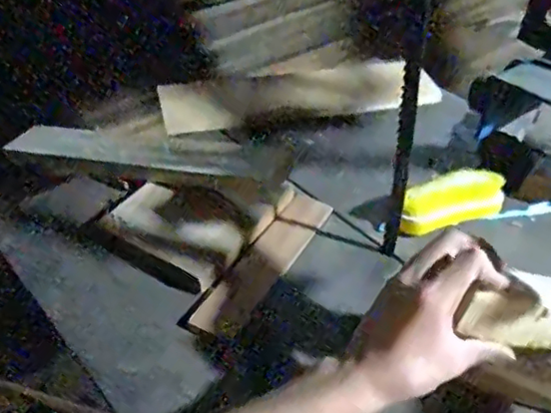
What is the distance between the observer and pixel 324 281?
61.0 centimetres

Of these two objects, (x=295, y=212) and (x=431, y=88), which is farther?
(x=431, y=88)

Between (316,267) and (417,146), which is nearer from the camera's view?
(316,267)

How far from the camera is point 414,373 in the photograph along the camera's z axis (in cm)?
42.1

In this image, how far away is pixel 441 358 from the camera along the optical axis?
42.7cm

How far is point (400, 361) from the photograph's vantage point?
417mm

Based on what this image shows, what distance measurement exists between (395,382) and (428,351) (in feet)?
0.10

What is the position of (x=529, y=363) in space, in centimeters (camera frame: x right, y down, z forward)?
(20.6, 12.8, 48.4)

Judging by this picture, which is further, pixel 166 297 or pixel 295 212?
pixel 295 212

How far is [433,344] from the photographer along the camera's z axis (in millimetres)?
416

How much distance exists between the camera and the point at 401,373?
0.42 meters

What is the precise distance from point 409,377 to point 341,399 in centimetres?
5.1

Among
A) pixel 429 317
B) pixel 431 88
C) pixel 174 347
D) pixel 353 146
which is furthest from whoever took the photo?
pixel 431 88

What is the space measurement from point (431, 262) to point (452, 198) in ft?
0.80

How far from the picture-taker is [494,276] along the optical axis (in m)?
0.43

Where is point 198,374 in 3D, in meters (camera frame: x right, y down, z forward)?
(-0.070, 0.154, 0.535)

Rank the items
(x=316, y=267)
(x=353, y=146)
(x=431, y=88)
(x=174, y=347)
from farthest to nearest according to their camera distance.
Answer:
1. (x=431, y=88)
2. (x=353, y=146)
3. (x=316, y=267)
4. (x=174, y=347)

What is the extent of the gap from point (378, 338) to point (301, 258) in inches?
8.16

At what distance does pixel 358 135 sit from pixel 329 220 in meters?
0.12

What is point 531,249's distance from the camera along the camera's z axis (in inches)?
26.33

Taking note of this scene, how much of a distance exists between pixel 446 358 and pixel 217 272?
0.827ft

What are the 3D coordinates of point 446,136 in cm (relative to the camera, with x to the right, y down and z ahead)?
(22.8, -9.1, 82.1)

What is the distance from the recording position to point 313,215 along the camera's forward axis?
677 mm
